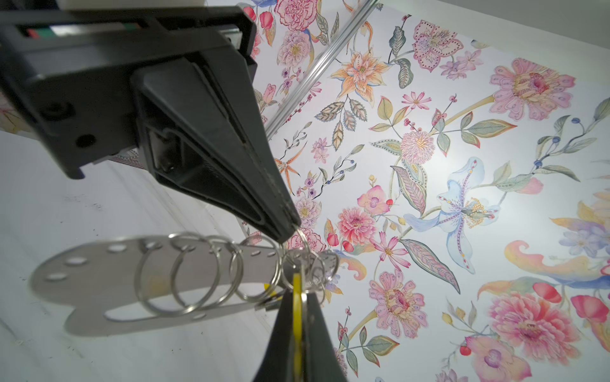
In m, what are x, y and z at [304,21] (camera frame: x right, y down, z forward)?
(0.025, -0.511, 0.730)

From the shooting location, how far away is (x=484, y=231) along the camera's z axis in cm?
51.9

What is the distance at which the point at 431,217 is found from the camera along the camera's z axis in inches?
22.89

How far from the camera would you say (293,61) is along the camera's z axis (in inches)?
31.54

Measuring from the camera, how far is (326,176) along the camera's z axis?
2.516ft

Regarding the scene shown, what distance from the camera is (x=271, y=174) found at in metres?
0.09

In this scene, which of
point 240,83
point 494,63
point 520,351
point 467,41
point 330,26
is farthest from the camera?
point 330,26

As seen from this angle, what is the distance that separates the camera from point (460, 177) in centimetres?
56.8

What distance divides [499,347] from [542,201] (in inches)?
12.49

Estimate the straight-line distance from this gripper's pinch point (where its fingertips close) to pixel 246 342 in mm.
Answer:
528

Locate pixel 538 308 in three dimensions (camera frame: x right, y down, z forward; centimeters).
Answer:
(50.6, 25.0, 44.7)

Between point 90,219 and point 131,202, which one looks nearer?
point 90,219

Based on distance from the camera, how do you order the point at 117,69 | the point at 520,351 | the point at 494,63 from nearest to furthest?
the point at 117,69, the point at 520,351, the point at 494,63

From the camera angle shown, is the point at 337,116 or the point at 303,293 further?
the point at 337,116

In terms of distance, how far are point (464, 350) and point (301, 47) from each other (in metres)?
0.95

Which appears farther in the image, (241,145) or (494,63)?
(494,63)

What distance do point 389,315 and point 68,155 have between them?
697 millimetres

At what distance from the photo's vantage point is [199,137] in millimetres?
79

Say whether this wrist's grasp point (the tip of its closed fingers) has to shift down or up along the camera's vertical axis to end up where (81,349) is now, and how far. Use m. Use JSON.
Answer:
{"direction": "down", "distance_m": 0.180}

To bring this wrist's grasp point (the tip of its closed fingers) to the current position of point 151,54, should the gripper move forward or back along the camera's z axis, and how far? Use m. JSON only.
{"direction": "back", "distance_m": 0.020}

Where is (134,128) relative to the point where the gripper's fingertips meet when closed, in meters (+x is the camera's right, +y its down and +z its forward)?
(-0.072, -0.072, 0.001)

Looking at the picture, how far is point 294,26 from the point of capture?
71.9cm

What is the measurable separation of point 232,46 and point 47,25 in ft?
0.19

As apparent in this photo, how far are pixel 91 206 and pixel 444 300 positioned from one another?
0.85 m

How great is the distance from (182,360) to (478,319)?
2.083 feet

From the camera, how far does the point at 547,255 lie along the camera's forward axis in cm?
45.7

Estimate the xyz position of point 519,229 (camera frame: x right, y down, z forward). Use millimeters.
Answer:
(510, 105, 488)
